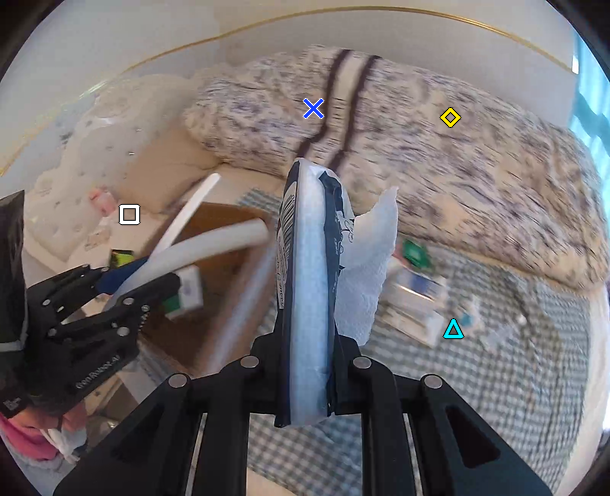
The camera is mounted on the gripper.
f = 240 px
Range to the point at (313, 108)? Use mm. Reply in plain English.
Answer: Around 673 mm.
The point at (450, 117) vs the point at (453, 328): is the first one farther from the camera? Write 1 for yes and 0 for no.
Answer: 1
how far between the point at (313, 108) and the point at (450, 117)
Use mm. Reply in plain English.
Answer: Around 441 mm.
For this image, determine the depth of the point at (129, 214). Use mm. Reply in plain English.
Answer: The camera is 738 mm from the point at (129, 214).
